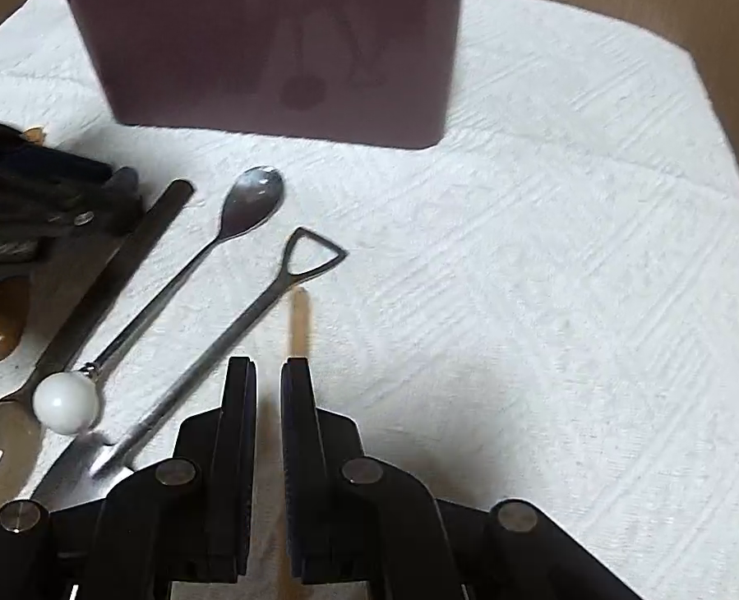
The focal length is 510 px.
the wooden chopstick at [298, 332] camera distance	0.175 m.
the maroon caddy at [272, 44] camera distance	0.186 m.
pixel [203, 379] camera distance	0.163 m.
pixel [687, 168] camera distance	0.224 m.
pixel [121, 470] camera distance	0.141 m.
